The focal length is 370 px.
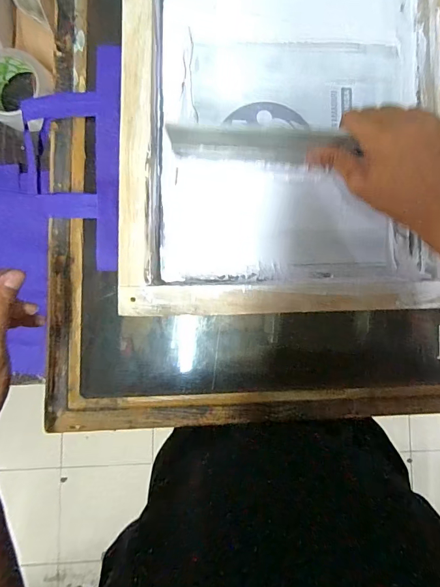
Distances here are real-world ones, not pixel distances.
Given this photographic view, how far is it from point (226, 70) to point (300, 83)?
0.278 feet

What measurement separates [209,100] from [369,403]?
38.7cm

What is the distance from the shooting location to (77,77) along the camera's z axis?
0.40 metres

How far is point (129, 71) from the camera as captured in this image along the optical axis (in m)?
0.36

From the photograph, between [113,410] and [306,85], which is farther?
[113,410]

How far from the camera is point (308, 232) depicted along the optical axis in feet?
1.33

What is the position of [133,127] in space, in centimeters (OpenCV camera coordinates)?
(-8.5, -16.8, 36.5)

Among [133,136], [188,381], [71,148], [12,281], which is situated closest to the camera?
[12,281]

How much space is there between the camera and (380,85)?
0.38 m

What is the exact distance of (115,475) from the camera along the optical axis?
1499 millimetres

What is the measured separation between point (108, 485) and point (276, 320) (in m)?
1.24

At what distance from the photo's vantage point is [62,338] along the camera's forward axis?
43.5cm

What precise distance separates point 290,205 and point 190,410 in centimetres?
24.9

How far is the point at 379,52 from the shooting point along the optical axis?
0.38 metres

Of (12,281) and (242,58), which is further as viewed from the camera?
(242,58)

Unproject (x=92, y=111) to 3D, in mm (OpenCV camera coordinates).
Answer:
(-135, -199, 397)

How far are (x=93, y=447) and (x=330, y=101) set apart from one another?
1.41 metres

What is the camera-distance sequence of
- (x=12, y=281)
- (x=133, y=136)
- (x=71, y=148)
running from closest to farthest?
(x=12, y=281), (x=133, y=136), (x=71, y=148)

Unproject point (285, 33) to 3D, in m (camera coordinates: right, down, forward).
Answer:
(0.074, -0.300, 0.384)

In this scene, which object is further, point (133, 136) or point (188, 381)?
point (188, 381)

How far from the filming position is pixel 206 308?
385 millimetres

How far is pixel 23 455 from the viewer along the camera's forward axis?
136.4cm

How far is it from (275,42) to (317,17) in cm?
5.8
